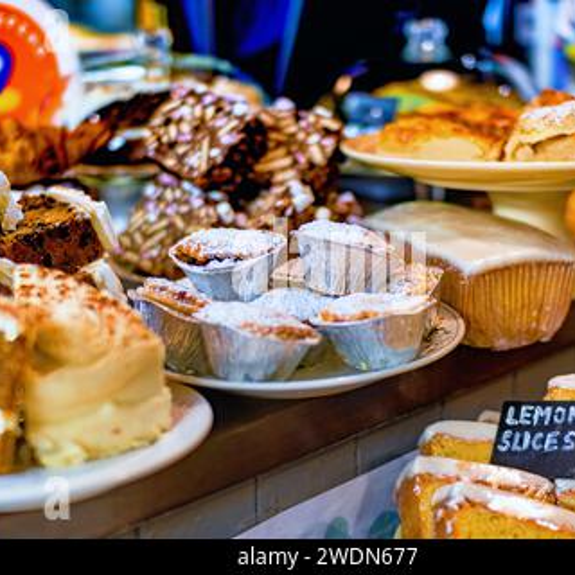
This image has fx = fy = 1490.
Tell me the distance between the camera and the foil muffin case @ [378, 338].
around 38.0 inches
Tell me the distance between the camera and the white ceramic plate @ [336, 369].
around 39.3 inches
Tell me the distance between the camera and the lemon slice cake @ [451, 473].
around 39.7 inches
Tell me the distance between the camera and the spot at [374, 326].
around 37.8 inches
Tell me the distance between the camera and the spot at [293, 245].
around 42.0 inches
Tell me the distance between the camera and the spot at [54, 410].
around 34.3 inches
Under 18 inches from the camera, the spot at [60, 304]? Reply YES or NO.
NO
